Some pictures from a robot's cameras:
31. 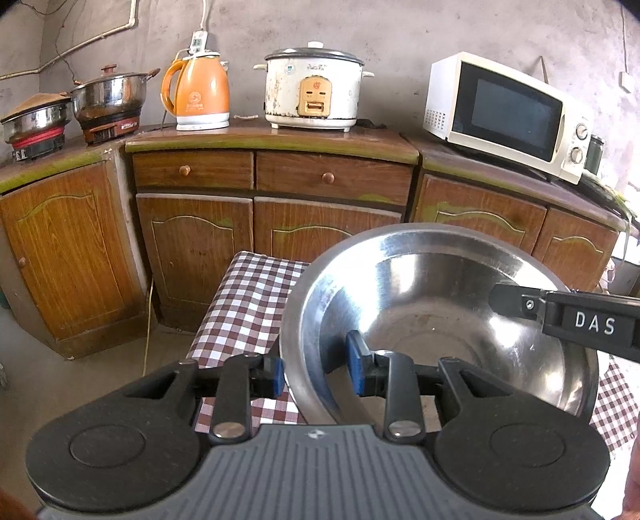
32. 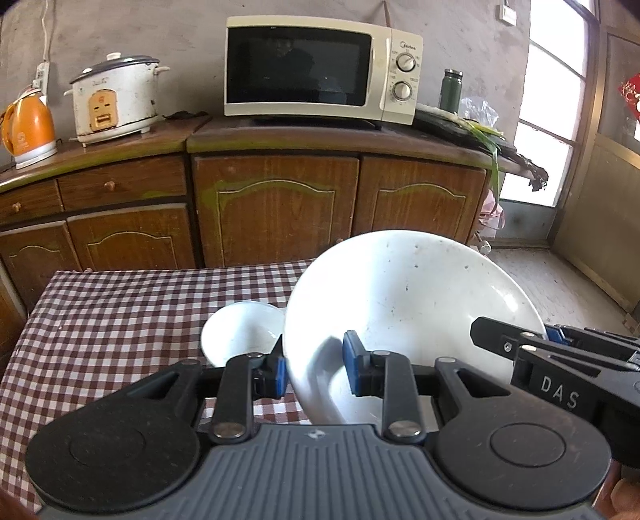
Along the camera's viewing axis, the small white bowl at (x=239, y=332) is 16.8 in out.
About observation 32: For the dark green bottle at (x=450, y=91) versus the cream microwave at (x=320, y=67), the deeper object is the dark green bottle.
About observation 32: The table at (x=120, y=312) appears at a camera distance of 18.1 in.
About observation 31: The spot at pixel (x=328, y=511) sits 1.5 in from the camera.
